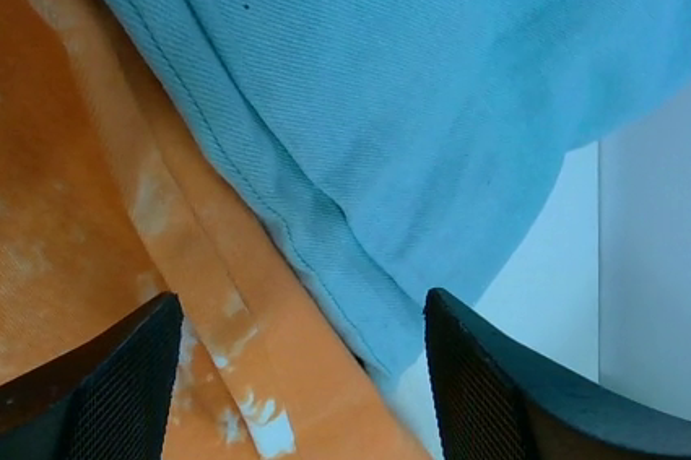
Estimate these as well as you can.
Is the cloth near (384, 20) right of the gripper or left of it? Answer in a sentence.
To center on the cloth near (384, 20), the arm must translate right.

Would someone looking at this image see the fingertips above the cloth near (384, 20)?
No.

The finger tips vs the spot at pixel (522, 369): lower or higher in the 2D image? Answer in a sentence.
The finger tips are higher in the 2D image.

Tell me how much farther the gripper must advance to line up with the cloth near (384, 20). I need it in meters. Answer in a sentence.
Depth-wise, along the approach, the cloth near (384, 20) lies in front of the fingers by 0.105 m.

